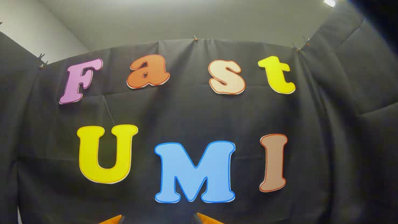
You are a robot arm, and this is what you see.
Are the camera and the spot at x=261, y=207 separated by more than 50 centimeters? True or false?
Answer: True.
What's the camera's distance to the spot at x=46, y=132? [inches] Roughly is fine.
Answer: 26 inches, roughly.
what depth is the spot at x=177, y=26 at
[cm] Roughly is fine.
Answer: Somewhere near 200 centimeters.
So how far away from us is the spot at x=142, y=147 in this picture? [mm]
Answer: Looks like 690 millimeters.
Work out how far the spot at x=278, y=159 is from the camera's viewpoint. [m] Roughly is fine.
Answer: I'd say 0.72 meters.
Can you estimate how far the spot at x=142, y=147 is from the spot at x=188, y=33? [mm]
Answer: About 1979 millimeters apart.
